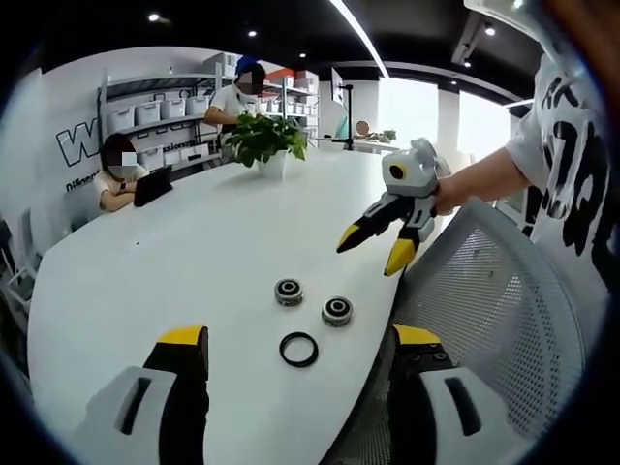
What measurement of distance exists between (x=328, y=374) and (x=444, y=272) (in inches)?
8.12

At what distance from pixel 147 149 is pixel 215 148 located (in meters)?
1.190

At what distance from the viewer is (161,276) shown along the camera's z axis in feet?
1.060

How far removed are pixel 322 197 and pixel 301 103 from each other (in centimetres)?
432.7

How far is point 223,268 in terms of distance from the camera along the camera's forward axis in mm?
355

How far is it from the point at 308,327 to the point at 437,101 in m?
5.760

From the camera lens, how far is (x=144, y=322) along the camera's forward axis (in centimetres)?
22.8

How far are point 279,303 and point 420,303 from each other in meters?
0.209

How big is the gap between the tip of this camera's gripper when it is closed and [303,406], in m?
0.127

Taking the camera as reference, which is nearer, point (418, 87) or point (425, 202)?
point (425, 202)

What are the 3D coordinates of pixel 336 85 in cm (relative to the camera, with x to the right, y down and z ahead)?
(29.7, -153.6, 166.7)

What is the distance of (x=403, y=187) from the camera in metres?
0.267

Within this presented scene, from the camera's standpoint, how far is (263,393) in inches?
6.72

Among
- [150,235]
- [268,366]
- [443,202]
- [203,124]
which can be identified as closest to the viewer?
[268,366]

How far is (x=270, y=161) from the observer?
85.2 centimetres

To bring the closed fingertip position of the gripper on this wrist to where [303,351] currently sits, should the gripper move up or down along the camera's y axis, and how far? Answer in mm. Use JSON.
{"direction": "down", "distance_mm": 81}

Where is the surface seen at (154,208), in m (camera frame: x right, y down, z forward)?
(-0.604, -0.109, 0.641)

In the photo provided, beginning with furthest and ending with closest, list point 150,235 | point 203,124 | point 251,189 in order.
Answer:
point 203,124
point 251,189
point 150,235

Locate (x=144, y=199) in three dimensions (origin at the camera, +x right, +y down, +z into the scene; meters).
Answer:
(-0.710, -0.163, 0.678)

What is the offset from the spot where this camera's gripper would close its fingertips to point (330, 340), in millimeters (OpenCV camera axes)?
(26, 73, 119)

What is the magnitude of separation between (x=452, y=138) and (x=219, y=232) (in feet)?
18.006

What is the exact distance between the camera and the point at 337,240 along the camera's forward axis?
440 millimetres

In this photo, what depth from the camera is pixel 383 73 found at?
12.086 feet

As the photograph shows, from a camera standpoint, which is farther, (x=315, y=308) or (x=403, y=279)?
(x=403, y=279)

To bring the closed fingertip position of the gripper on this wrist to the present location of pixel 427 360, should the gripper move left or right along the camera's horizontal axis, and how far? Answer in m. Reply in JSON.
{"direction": "right", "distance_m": 0.050}

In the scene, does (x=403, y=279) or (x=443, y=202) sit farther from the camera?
(x=403, y=279)

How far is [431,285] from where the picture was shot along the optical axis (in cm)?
25.6
